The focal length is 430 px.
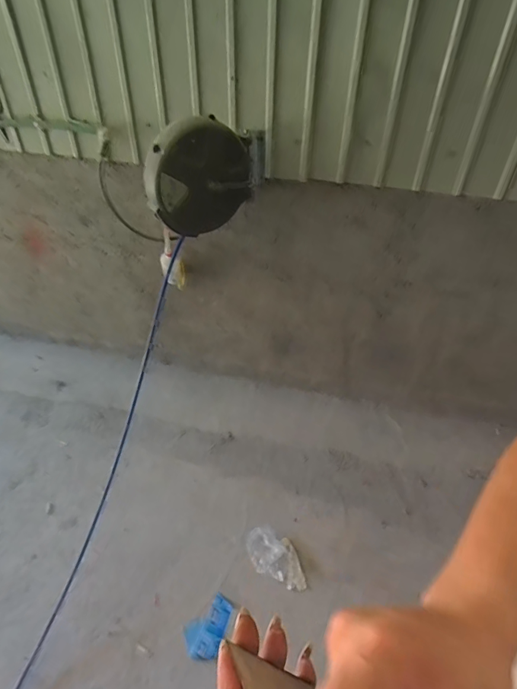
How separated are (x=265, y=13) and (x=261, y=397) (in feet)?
4.419

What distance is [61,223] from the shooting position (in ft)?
5.110

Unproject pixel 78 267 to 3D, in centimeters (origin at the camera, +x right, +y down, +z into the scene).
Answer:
(-71.3, -30.7, 168.7)

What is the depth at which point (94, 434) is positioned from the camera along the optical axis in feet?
5.530

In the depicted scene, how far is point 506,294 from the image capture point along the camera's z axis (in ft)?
4.544

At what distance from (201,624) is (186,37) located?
156.6 cm

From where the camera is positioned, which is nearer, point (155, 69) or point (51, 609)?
point (155, 69)

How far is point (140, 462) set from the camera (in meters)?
1.597

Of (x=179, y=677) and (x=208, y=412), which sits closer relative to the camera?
(x=179, y=677)

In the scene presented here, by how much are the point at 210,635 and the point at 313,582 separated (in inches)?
12.94

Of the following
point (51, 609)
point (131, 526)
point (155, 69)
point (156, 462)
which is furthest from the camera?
point (156, 462)

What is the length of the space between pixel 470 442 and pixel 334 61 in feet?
4.529

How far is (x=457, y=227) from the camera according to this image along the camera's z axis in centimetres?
126.0

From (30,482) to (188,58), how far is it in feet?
4.814

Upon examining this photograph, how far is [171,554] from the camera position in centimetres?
136.8

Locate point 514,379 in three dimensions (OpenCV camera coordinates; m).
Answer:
(0.933, 0.126, 1.548)

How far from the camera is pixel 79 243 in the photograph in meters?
1.600

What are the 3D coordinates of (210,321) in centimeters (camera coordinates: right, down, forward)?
(-19.8, -9.6, 174.6)

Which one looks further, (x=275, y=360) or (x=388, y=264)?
(x=275, y=360)

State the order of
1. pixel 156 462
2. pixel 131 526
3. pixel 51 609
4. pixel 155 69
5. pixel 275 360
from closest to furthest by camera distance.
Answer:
1. pixel 155 69
2. pixel 51 609
3. pixel 131 526
4. pixel 156 462
5. pixel 275 360

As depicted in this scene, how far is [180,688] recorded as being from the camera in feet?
3.765

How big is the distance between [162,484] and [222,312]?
2.258ft

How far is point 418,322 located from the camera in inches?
60.93
